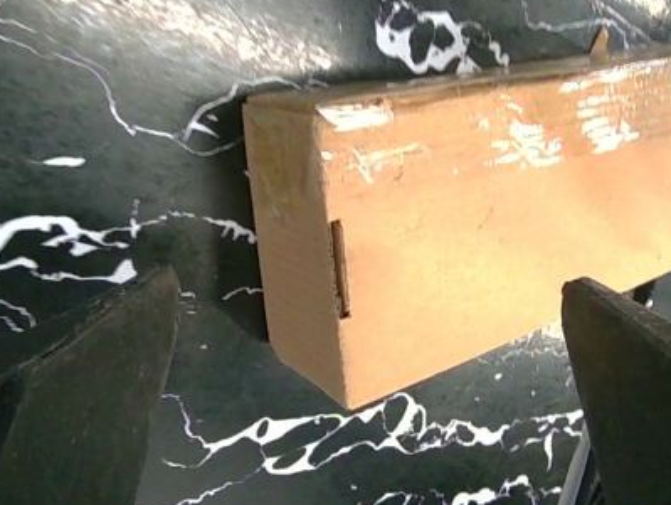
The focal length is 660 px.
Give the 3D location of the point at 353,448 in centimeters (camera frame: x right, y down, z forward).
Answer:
(0.8, 8.2, 28.0)

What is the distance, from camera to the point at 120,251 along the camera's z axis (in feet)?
0.692

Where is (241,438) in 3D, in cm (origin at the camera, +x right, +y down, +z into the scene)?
(-3.5, 6.9, 25.1)

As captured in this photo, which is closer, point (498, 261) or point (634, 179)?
point (498, 261)

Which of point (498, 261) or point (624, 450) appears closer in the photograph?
point (624, 450)

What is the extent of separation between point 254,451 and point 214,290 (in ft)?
0.225

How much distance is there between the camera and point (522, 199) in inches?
8.63

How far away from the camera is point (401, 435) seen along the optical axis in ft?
0.958

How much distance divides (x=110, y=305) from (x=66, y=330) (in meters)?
0.013

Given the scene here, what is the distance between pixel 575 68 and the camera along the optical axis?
8.96 inches

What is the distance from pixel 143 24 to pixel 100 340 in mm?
120

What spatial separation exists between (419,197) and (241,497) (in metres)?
0.139

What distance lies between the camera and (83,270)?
0.678 ft

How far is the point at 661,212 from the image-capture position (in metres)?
0.262

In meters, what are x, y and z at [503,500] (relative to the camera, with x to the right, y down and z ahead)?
(0.087, 0.128, 0.341)

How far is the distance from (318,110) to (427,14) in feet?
0.313

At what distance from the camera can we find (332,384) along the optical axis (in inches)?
8.13

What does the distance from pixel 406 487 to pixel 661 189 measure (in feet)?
0.564

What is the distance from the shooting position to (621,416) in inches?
4.39

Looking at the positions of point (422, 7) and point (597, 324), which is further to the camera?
point (422, 7)

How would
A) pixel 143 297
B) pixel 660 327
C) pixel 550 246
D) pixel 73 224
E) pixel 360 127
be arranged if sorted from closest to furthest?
1. pixel 660 327
2. pixel 143 297
3. pixel 360 127
4. pixel 73 224
5. pixel 550 246

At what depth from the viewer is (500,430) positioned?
1.068 ft

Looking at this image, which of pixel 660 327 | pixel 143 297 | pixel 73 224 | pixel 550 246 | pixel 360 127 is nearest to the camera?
pixel 660 327
